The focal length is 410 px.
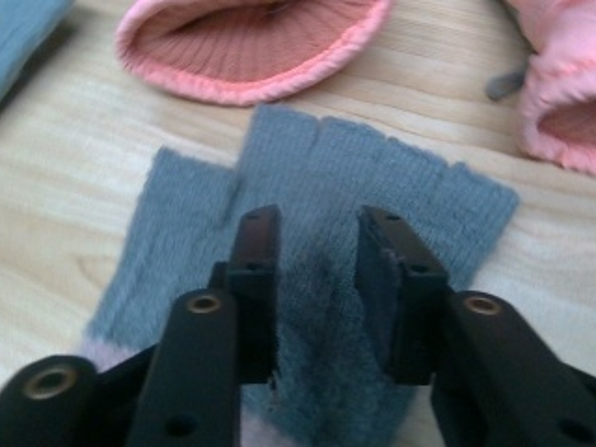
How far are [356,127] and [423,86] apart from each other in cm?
3.7

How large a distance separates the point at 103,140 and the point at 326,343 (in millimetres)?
120

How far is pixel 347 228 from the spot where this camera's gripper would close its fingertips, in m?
0.017

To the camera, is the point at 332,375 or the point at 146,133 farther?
the point at 146,133

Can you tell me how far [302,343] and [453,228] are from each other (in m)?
0.056

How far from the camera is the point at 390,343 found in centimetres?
7.9

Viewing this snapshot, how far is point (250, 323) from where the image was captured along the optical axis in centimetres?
7.6

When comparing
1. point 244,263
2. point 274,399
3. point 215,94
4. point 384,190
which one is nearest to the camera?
point 244,263

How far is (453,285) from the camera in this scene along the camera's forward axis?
11.1 cm

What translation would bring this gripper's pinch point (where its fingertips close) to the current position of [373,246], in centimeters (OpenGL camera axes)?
(1.3, 0.3, 2.2)

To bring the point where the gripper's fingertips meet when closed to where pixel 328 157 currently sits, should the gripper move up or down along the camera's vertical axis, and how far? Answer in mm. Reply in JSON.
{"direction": "up", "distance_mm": 32}

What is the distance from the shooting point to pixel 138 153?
0.155 m

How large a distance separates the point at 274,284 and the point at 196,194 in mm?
76

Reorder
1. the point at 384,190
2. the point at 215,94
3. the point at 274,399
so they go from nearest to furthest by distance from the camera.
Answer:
the point at 274,399 < the point at 384,190 < the point at 215,94

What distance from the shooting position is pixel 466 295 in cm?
7.4

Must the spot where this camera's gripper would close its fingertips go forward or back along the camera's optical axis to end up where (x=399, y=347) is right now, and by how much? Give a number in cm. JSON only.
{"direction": "back", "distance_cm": 3.5}

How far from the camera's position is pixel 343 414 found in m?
0.114

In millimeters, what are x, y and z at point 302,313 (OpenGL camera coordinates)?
(1, -24, -108)

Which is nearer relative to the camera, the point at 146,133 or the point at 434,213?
the point at 434,213

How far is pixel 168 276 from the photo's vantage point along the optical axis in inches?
5.19

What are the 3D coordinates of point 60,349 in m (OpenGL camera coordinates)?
(-0.075, -0.040, -0.124)

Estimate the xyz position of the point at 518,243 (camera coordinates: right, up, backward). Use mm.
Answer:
(72, -6, -136)

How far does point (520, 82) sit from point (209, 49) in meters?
0.120

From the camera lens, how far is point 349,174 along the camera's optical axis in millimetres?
134

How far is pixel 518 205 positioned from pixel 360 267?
74mm

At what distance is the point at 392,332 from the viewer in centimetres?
7.8

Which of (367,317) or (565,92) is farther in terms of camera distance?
(565,92)
